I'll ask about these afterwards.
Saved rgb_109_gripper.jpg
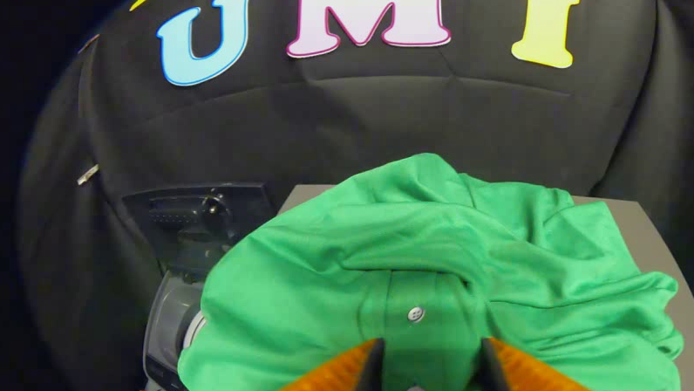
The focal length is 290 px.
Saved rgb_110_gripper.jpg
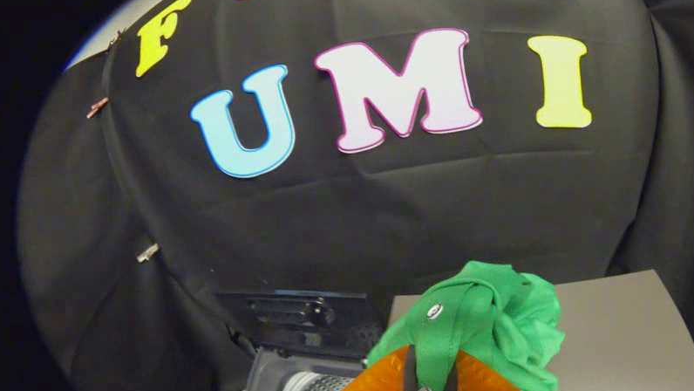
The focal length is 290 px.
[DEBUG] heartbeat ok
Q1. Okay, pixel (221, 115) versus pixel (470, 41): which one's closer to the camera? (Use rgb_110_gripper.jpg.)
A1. pixel (470, 41)

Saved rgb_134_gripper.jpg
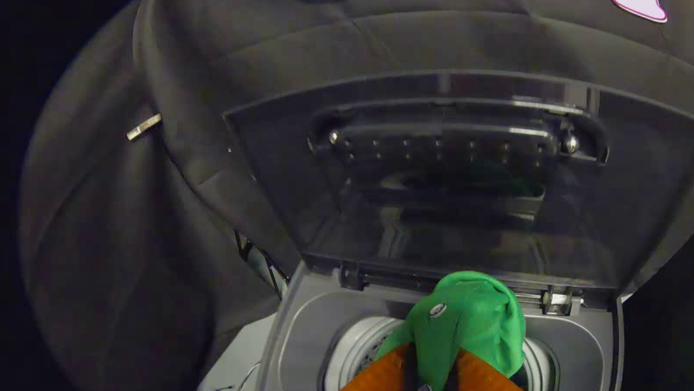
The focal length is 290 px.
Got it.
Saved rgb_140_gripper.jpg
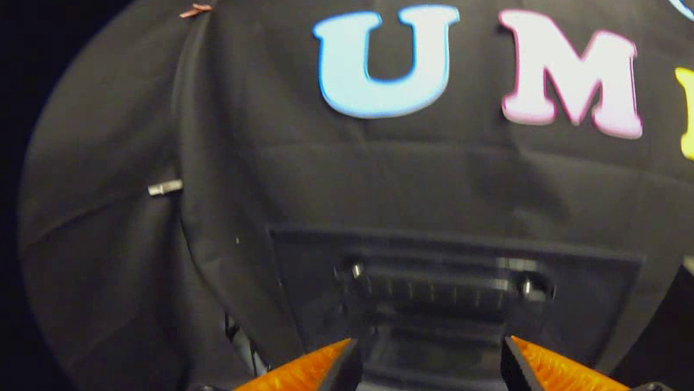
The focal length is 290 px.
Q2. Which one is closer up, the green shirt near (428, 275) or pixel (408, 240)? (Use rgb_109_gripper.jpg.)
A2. green shirt near (428, 275)

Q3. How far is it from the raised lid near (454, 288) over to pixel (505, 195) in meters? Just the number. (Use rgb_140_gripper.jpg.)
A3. 0.407

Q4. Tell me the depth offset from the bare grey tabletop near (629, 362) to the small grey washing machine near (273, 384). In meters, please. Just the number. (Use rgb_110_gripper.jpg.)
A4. 0.436

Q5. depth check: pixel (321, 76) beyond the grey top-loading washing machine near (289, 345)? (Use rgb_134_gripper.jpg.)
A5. Yes.

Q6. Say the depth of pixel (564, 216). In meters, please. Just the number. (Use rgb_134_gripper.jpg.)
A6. 0.162

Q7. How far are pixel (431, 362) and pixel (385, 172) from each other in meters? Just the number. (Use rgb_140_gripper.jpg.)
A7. 0.453

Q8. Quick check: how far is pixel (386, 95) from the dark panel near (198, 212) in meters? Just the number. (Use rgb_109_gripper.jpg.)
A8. 0.483

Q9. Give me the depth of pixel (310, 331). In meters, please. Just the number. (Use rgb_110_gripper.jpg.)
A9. 0.498

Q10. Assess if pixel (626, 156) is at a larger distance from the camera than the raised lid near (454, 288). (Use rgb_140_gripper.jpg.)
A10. Yes.

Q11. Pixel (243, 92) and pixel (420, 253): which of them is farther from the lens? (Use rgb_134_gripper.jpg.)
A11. pixel (243, 92)

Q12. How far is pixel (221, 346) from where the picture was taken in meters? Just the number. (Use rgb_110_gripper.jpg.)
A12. 1.166

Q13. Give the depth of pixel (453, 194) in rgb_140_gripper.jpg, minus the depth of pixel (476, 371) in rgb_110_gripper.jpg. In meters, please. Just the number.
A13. 0.484

